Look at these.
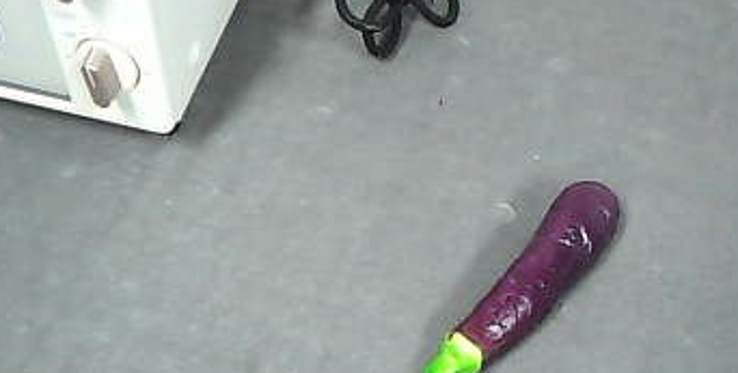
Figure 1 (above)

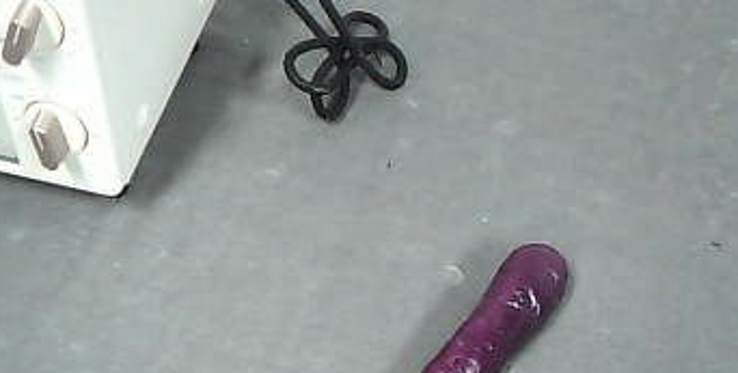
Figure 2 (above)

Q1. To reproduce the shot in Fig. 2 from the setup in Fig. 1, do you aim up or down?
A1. up

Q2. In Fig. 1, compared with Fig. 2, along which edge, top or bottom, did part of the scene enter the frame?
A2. bottom

